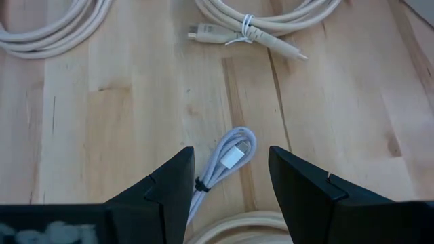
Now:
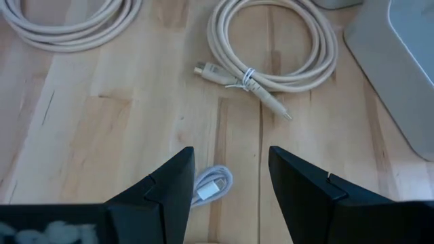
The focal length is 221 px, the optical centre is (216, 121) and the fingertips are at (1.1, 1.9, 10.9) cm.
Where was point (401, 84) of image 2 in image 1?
out of view
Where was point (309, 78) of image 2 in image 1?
[319, 6]
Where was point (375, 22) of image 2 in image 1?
out of view
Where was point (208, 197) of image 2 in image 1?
[234, 164]
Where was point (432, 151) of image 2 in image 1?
out of view
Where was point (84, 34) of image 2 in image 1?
[68, 31]
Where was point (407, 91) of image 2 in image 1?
out of view
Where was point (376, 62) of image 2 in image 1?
out of view
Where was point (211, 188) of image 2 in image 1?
[235, 154]
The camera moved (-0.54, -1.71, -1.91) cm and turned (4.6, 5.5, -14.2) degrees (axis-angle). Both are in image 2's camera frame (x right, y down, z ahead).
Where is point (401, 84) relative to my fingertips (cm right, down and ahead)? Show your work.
Match in image 1: out of view, so can't triangulate
Depth ≈ 21.4 cm
Right of the camera ≈ 18.2 cm
Down from the camera ≈ -3.7 cm
Offset = (right, down, depth) - fingertips = (18.2, -3.7, 21.4) - (1.1, 1.9, 10.9) = (17.1, -5.6, 10.5) cm
Between the fingers? no
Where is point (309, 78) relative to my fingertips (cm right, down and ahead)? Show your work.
Match in image 1: (319, 6)
Lens distortion: small
Without the rotation = (319, 6) rotated by (-4.6, -5.5, 14.2) degrees = (312, 56)
Shift in y = 56 - 78 = -22 px
Pixels from centre = 56 - 121 = -65 px
Depth = (focal length * move down - pixels from centre * move ahead) / shift = (221 * (-1.71) - (-65) * (-1.91)) / (-22) = (-377.91 - 124.15) / (-22) = -502.06 / (-22) = 22.8 cm
Right of the camera = (x - centre x) * depth / focal length = (309 - 216) * 22.8 / 221 = 9.6 cm
Down from the camera = (y - centre y) * depth / focal length = (78 - 121) * 22.8 / 221 = -4.4 cm
Offset = (right, down, depth) - fingertips = (9.6, -4.4, 22.8) - (1.1, 1.9, 10.9) = (8.5, -6.3, 11.9) cm
Between the fingers? no
